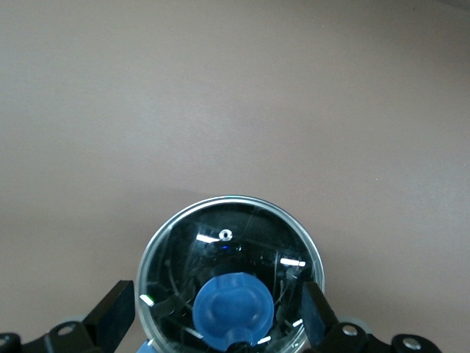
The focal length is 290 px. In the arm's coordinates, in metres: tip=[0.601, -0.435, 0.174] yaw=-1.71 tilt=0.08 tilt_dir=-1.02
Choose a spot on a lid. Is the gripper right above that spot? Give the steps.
Lid: at (232, 288)
Going straight down, the gripper lands at: (219, 240)
Gap right in the picture ≈ 0.009 m
Gap up in the picture ≈ -0.023 m
Picture right, in the arm's axes = (cos(yaw), sin(yaw)) = (cos(-1.71), sin(-1.71)) = (-0.139, -0.990)
Picture up, in the arm's axes = (-sin(yaw), cos(yaw)) = (0.990, -0.139)
Move = gap right × picture right + gap up × picture up = 0.009 × (-0.139, -0.990) + (-0.023) × (0.990, -0.139) = (-0.024, -0.006) m
Target = tip + move = (0.601, -0.435) + (-0.024, -0.006) = (0.577, -0.441) m
Length of the move = √((-0.024)² + (-0.006)²) = 0.025 m
Lined up (within 0.02 m)? 0.025 ≥ 0.02, so no
